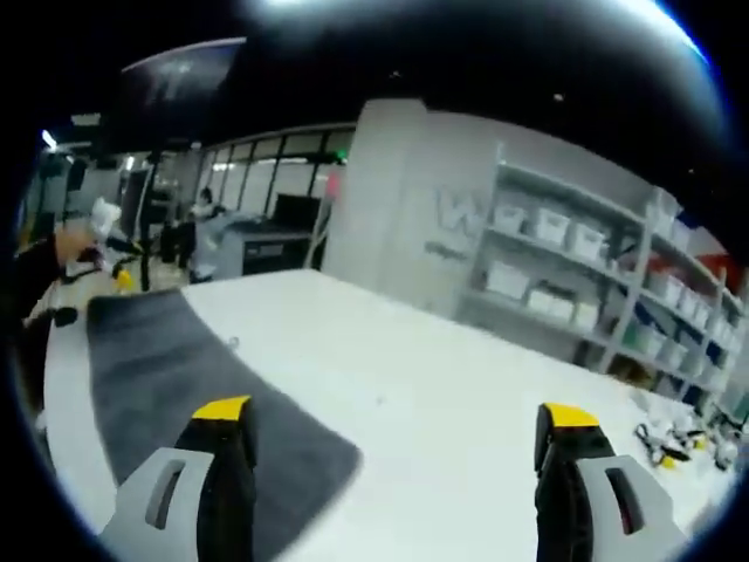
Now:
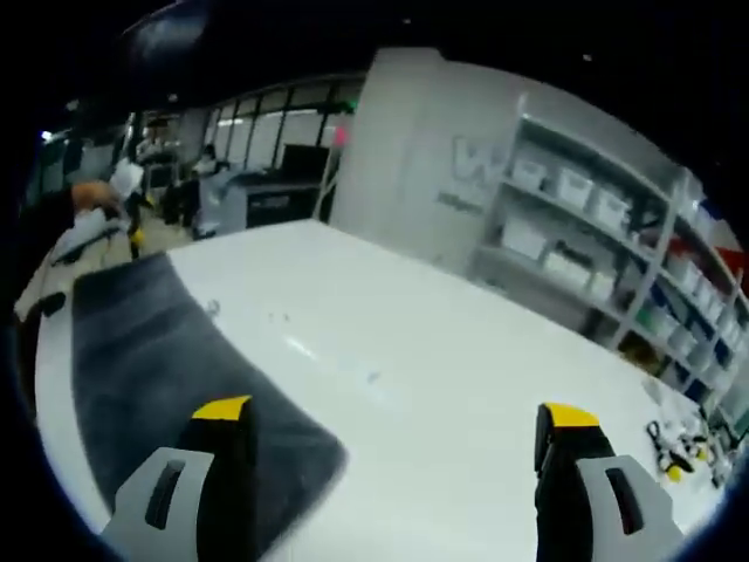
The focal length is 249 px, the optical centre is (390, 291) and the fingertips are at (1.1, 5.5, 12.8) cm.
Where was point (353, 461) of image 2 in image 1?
[370, 462]
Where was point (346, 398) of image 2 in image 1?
[359, 414]
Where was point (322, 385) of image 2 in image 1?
[336, 404]
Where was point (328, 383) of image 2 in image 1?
[341, 402]
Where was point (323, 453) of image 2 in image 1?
[343, 454]
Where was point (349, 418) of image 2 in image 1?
[362, 429]
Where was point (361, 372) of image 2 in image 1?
[369, 395]
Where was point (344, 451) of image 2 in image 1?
[362, 453]
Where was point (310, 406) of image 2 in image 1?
[328, 420]
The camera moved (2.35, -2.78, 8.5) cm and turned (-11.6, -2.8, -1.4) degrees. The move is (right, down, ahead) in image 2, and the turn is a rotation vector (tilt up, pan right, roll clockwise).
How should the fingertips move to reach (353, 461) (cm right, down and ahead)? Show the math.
Same point in image 1: (370, 462)
Lens distortion: significant, but it mostly cancels in the depth
With the camera's turn undone = (370, 462) rotated by (11.6, 2.8, 1.4) degrees = (381, 395)
Parallax in y = 395 − 461 = -66 px
Pixels from centre = 395 − 291 = 104 px
Depth = (focal length × move down − pixels from centre × move ahead) ÷ parallax = (249 × (-2.78) − 104 × 8.5) ÷ (-66) = (-692.22 − 884) ÷ (-66) = -1576.22 ÷ (-66) = 23.9 cm
Right of the camera ≈ -4.3 cm
Down from the camera ≈ 19.9 cm
Offset = (right, down, depth) − fingertips = (-4.3, 19.9, 23.9) − (1.1, 5.5, 12.8) = (-5.4, 14.4, 11.1) cm
Between the fingers? no
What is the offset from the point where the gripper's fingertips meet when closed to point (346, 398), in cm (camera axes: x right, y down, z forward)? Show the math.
Same point in image 1: (359, 414)
Lens distortion: too large to triangulate
Depth by eye ≈ 32.3 cm
Right of the camera ≈ -6.1 cm
Down from the camera ≈ 15.1 cm
Offset = (right, down, depth) − fingertips = (-6.1, 15.1, 32.3) − (1.1, 5.5, 12.8) = (-7.2, 9.6, 19.5) cm
Between the fingers? no
